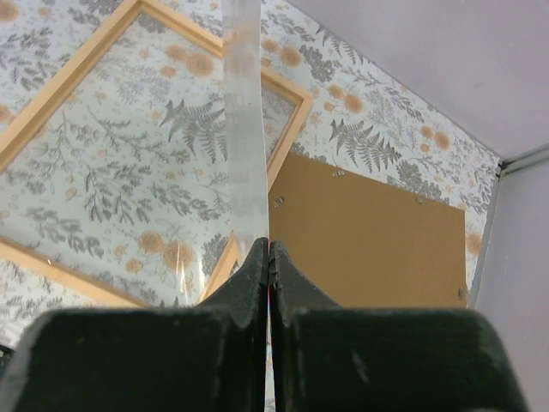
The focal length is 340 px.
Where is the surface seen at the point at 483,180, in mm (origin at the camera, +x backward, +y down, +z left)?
(-709, -57, -447)

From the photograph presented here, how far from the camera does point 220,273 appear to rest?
45.9 centimetres

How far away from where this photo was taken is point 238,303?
8.1cm

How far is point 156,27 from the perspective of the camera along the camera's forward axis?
21.42 inches

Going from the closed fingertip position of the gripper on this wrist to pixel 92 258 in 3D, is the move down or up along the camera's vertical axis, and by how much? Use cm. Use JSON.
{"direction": "down", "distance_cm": 4.9}

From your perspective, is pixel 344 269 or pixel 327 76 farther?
pixel 327 76

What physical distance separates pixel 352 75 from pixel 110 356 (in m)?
0.706

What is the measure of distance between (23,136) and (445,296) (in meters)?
0.702

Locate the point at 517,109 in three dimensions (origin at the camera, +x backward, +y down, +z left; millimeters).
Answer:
(-656, -193, -483)

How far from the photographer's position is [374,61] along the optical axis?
0.689 metres

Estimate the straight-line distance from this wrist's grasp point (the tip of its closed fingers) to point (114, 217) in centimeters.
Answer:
36.8

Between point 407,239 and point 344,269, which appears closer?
point 344,269

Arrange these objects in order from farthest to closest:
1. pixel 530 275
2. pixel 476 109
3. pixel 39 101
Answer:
1. pixel 476 109
2. pixel 530 275
3. pixel 39 101

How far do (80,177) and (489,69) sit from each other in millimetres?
713

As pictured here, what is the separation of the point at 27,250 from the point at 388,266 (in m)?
0.526

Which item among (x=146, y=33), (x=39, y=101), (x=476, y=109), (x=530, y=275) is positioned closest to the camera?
(x=39, y=101)

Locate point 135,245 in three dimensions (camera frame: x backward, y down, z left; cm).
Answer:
(-45.0, 5.1, 18.5)

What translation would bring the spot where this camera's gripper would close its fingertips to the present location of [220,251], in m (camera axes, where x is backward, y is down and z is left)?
(-0.337, 0.046, 0.074)

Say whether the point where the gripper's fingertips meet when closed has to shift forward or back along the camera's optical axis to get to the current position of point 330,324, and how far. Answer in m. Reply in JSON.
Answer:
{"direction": "back", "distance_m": 0.116}

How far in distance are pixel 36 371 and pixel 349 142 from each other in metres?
0.619

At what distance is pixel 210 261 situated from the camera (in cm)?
47.8

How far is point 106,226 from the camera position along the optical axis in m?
0.444

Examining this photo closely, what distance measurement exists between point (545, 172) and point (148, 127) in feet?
2.520

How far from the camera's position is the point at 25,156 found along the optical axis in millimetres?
433

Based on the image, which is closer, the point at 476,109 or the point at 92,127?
the point at 92,127

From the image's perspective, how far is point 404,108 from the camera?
68.5cm

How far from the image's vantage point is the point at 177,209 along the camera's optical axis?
48.2cm
